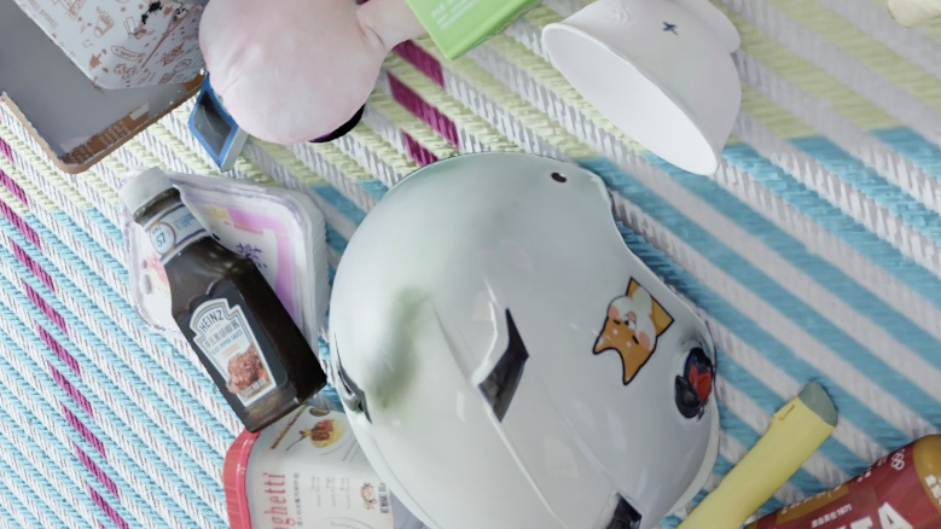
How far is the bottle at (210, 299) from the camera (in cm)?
78.0
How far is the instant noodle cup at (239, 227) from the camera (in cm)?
83.0
